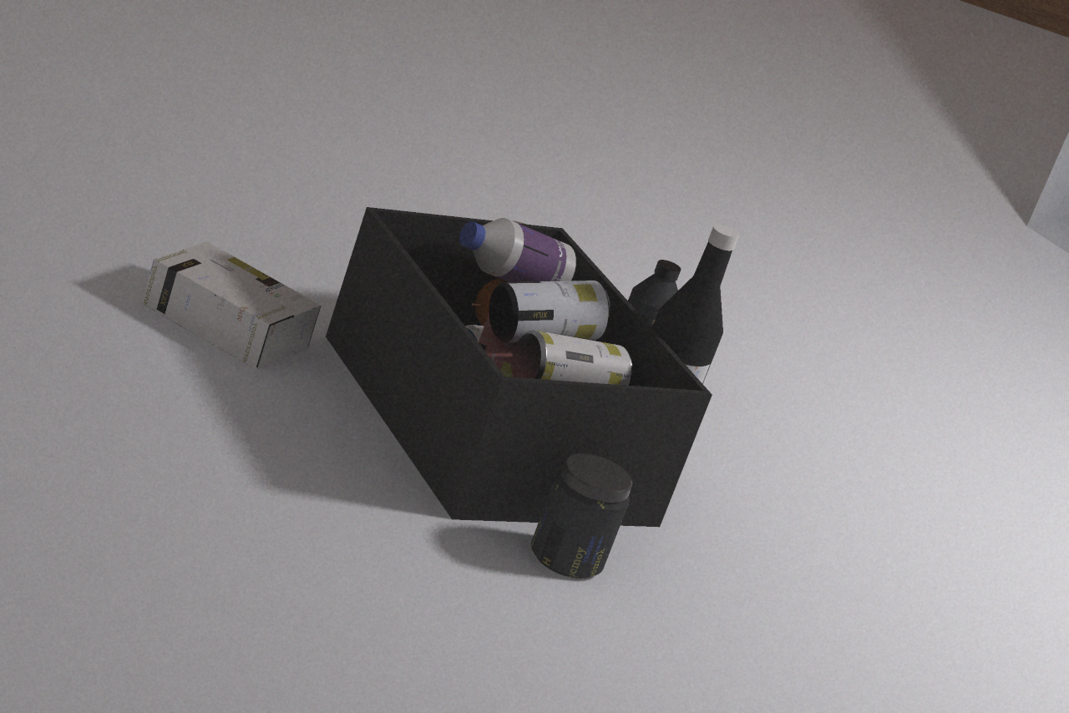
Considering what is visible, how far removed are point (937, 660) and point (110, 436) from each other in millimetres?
902

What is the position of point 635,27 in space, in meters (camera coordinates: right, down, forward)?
(0.180, -0.584, 4.316)

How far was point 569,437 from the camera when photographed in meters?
2.537

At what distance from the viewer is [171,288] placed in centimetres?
271.5

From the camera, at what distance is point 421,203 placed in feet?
10.727

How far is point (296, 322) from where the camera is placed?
8.910ft

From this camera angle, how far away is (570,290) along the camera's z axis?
8.777 ft

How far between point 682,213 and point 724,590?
1.079m

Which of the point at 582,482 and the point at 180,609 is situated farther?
the point at 582,482

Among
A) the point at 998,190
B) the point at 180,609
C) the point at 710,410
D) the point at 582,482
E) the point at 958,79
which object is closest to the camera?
the point at 180,609

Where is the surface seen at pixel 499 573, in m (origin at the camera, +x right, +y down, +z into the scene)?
(-0.036, 0.220, 2.460)

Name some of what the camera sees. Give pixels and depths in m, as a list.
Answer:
- jar (582,516): 2.463 m
- bottle (518,252): 2.745 m

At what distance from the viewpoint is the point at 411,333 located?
263.4 centimetres

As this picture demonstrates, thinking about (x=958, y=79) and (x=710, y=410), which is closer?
(x=710, y=410)

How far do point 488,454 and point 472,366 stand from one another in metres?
0.092

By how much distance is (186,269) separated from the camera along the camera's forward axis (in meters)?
2.720

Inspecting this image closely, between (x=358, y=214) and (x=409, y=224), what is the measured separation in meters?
0.402

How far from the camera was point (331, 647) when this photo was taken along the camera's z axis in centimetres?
224.3
